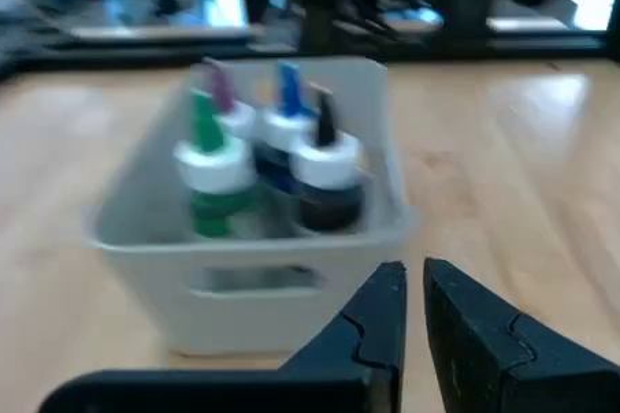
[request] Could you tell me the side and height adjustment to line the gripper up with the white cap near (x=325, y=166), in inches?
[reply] 1.1 inches left, 0.1 inches up
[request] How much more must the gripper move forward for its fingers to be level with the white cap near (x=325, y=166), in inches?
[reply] 3.3 inches
